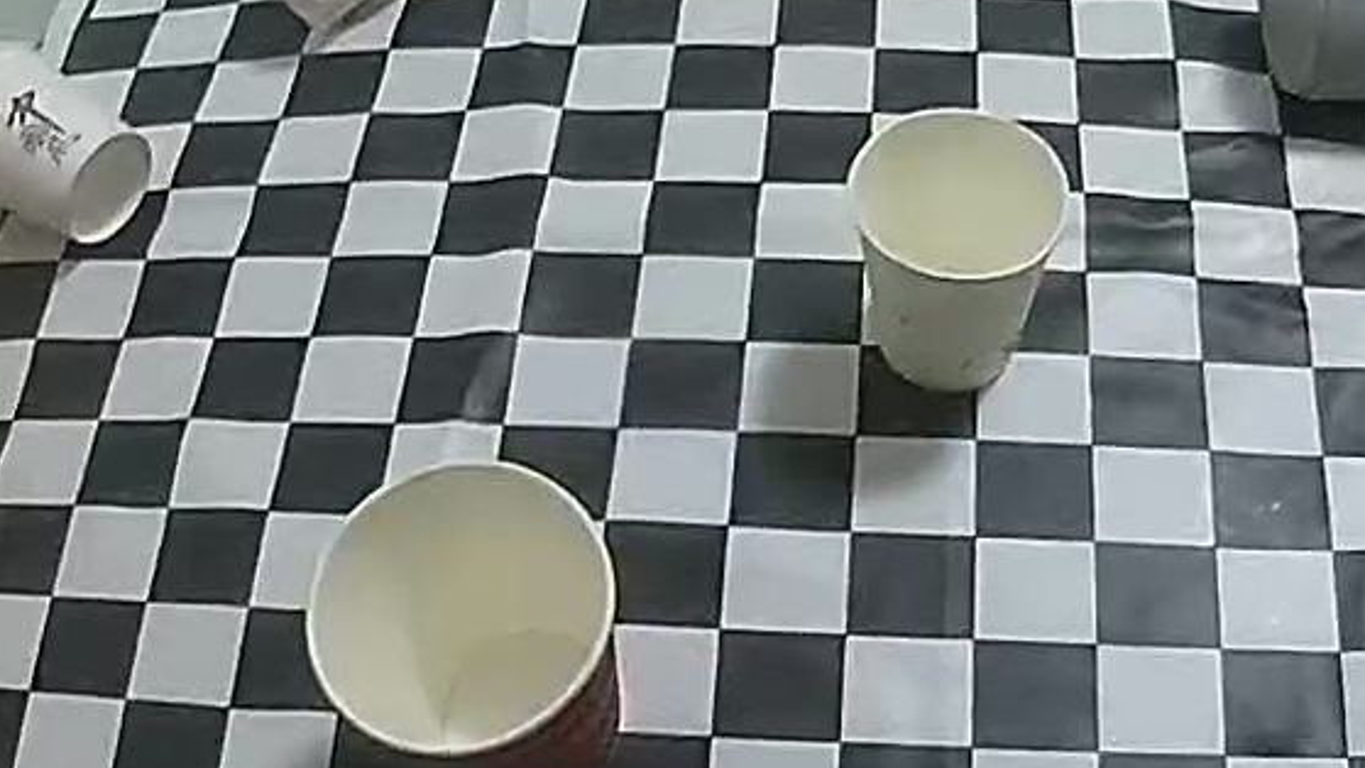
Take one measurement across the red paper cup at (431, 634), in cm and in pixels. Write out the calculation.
Actual size ≈ 9.2 cm
Opposite edges: (307, 634), (612, 634)
Size in the image = 612 - 307 = 305 px
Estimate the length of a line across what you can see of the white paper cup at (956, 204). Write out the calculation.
Actual size ≈ 10.2 cm
Opposite edges: (900, 374), (987, 112)
Size in the image = √((987 - 900)² + (374 - 112)²) = 276 px
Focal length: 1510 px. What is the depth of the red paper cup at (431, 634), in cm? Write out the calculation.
Depth = focal length · actual size / size in the image = 1510 · 9.2 / 305 = 45.5 cm
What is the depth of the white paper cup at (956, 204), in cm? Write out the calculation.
Depth = focal length · actual size / size in the image = 1510 · 10.2 / 276 = 55.8 cm
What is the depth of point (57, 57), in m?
0.669
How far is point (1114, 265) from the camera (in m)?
0.598
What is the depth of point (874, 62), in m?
0.645
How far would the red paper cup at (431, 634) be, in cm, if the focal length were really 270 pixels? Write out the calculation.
Depth = focal length · actual size / size in the image = 270 · 9.2 / 305 = 8.1 cm
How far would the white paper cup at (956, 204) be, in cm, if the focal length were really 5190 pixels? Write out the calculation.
Depth = focal length · actual size / size in the image = 5190 · 10.2 / 276 = 191.8 cm
